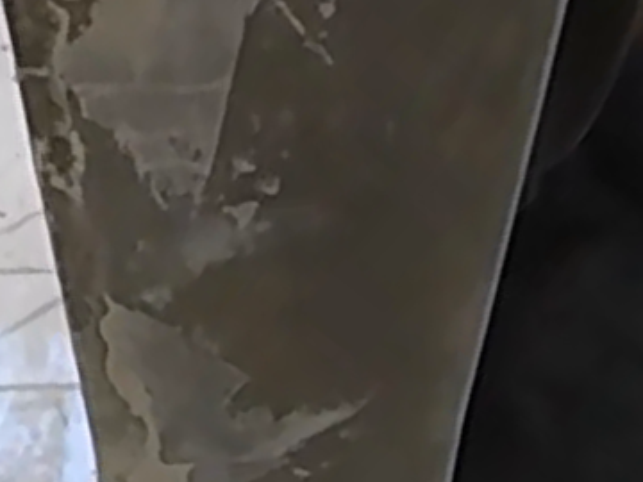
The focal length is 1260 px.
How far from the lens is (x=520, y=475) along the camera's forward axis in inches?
46.29

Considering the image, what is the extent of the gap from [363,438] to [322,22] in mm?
178

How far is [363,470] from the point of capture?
43.5 cm

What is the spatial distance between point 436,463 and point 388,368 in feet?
0.218

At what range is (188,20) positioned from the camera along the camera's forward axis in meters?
0.275

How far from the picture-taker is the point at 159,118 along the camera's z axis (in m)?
0.294

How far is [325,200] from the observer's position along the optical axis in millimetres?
323

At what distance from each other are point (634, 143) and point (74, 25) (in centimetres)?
79.2

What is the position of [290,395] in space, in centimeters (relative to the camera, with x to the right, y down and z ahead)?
(-1.0, 4.8, 39.4)

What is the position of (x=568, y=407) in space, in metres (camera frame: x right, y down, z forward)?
(0.217, 0.149, 1.143)

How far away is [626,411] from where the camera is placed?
1.160 metres

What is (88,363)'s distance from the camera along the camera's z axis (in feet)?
1.209

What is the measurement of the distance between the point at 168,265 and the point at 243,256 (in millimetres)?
20

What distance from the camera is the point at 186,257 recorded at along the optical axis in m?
0.335

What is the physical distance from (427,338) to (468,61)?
0.108 meters

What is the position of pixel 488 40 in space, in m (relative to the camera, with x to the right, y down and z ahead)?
(0.037, -0.045, 0.291)

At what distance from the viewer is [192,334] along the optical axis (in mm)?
362

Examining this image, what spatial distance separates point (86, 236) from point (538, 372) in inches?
33.06
